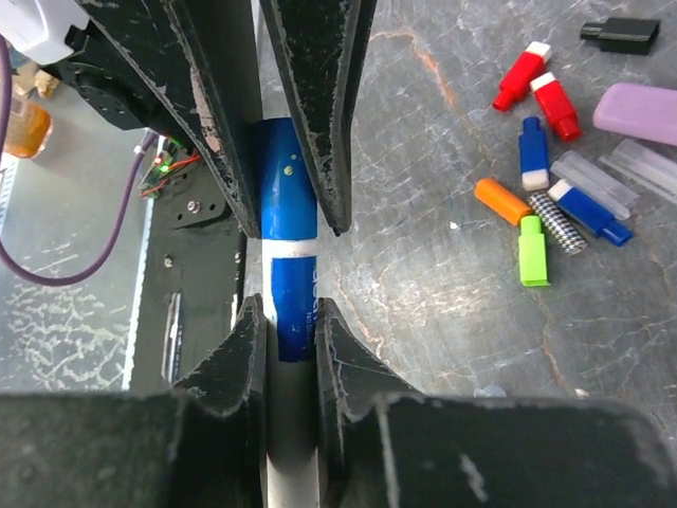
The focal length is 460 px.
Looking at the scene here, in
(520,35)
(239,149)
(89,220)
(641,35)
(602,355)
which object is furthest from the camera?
(89,220)

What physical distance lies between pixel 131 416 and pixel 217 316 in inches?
12.89

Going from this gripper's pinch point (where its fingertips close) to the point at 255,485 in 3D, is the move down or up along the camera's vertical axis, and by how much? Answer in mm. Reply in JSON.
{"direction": "down", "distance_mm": 19}

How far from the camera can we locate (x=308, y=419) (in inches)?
4.59

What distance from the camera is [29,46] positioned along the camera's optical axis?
26.8 centimetres

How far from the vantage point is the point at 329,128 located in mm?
98

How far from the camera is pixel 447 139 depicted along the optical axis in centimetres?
28.9

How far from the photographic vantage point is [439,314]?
0.261 meters

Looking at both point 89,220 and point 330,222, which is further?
point 89,220

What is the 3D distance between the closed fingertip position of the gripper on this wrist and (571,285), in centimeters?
15.2

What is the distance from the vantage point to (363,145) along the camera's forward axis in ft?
1.054

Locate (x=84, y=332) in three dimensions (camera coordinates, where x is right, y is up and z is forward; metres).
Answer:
(-0.252, -0.078, 0.431)

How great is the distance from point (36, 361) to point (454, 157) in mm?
467

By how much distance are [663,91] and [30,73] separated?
2.519ft

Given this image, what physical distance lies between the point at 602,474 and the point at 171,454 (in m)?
0.032

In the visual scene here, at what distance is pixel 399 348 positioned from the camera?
0.878 ft

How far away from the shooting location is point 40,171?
0.585 m

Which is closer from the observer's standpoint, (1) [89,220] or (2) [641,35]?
(2) [641,35]

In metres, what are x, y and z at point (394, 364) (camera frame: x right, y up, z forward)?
(0.031, -0.064, 0.266)

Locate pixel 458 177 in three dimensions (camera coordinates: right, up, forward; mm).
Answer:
(71, 46, 278)

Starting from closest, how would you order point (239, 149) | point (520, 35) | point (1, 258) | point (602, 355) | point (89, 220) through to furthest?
1. point (239, 149)
2. point (602, 355)
3. point (520, 35)
4. point (1, 258)
5. point (89, 220)

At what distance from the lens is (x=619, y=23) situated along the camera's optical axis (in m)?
0.246

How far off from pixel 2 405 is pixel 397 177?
0.282 meters

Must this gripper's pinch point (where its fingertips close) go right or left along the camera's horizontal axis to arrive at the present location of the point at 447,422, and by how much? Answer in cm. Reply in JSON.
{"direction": "right", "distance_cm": 2.2}

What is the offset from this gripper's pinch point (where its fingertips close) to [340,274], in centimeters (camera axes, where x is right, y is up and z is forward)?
(1.4, 0.4, 15.4)

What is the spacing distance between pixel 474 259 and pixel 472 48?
0.140 m

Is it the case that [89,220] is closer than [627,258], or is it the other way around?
[627,258]
